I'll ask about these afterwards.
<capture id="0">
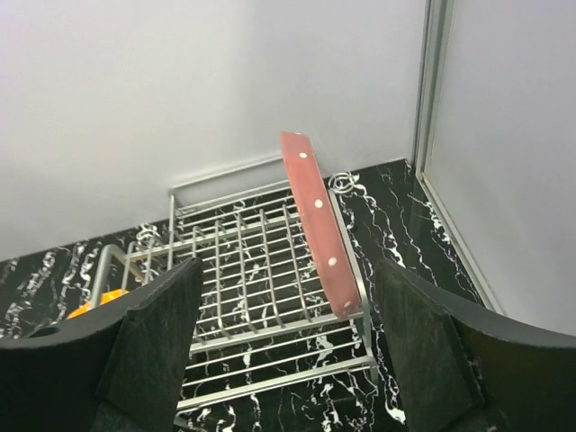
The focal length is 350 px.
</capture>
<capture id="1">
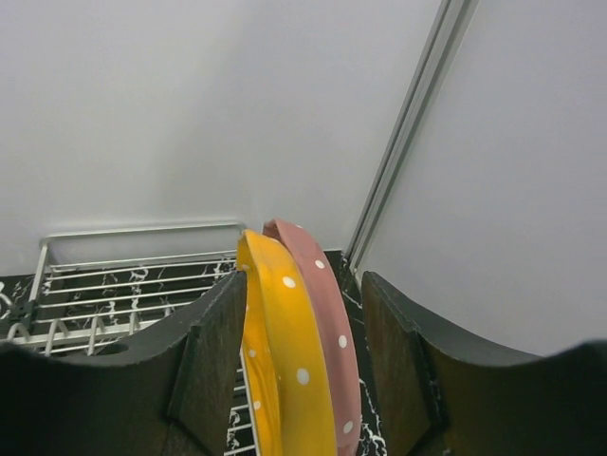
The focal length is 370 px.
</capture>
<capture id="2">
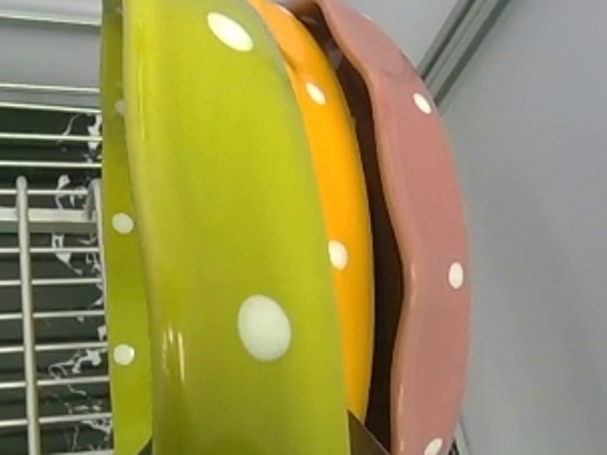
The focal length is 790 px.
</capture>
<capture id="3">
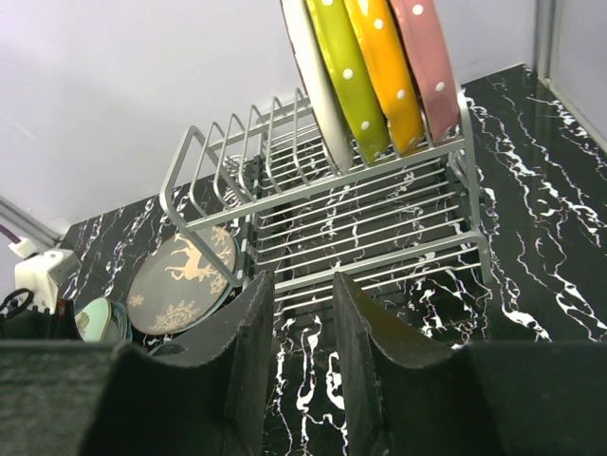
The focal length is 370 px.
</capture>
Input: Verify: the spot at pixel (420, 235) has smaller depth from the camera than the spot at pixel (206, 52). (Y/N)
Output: Y.
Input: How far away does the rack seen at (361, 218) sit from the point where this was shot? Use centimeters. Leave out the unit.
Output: 58
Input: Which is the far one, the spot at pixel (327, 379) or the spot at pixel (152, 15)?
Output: spot at pixel (152, 15)
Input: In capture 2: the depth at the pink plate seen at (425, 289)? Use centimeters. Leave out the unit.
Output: 19
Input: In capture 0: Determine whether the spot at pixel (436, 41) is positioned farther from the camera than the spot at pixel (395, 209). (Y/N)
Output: N.
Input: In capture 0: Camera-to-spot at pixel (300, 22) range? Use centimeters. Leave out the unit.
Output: 51
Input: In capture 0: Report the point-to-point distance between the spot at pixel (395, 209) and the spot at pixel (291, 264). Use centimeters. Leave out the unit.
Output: 23
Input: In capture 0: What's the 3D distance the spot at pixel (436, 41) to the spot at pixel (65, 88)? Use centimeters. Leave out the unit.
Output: 57
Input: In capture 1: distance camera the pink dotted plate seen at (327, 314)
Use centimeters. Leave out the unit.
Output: 21
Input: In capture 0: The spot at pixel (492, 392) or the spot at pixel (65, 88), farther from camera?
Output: spot at pixel (65, 88)
